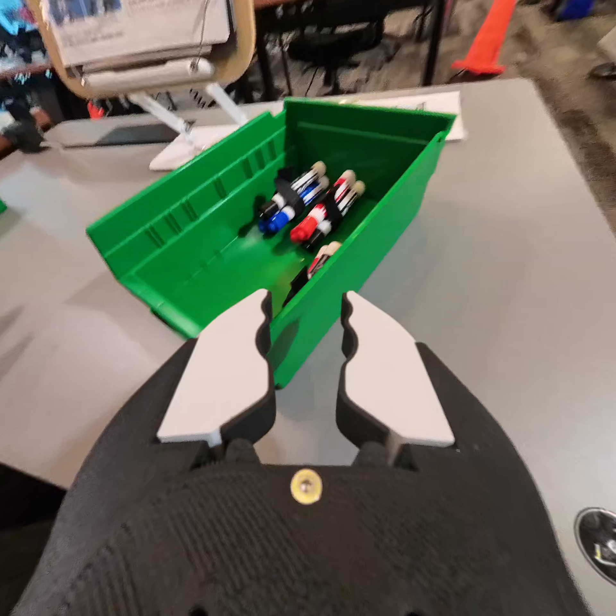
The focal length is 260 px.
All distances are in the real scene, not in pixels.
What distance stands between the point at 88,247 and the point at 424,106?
2.042ft

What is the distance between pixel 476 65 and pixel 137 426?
313.5 centimetres

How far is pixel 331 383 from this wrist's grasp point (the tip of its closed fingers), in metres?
0.105

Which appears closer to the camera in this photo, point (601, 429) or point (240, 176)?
point (601, 429)

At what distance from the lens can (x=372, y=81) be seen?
8.116 ft

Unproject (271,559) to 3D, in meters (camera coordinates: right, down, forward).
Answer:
(-0.006, 0.040, 0.041)

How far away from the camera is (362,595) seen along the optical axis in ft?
0.126

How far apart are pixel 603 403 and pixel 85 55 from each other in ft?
2.314

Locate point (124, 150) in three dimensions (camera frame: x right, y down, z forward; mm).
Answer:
(-422, -362, 592)

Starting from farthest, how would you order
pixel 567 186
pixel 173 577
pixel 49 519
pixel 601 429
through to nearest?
pixel 567 186 → pixel 49 519 → pixel 601 429 → pixel 173 577

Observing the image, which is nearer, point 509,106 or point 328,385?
point 328,385

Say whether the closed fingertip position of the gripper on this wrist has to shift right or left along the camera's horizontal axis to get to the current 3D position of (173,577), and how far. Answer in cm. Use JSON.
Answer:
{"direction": "left", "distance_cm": 2.0}

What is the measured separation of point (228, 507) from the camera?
47mm

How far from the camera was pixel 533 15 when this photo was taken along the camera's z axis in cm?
281.5

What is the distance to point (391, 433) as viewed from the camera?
64 millimetres

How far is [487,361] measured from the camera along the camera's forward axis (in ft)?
0.688

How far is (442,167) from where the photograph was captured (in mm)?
365

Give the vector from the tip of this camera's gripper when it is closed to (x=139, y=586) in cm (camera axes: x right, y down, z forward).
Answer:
(-2.5, 4.9, -10.7)

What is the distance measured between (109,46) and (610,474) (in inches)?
26.80

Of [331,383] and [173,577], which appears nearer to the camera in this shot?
[173,577]

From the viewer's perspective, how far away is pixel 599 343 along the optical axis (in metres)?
0.205

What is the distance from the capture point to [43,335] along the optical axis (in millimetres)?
304

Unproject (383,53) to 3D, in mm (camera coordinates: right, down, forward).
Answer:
(828, -2802, 2844)

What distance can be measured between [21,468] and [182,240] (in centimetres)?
24.5

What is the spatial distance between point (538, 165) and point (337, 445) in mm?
424

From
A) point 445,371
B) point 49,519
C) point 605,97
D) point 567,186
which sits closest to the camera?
point 445,371

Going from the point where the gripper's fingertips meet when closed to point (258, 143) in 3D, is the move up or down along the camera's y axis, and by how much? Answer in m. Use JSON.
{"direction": "up", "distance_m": 0.193}
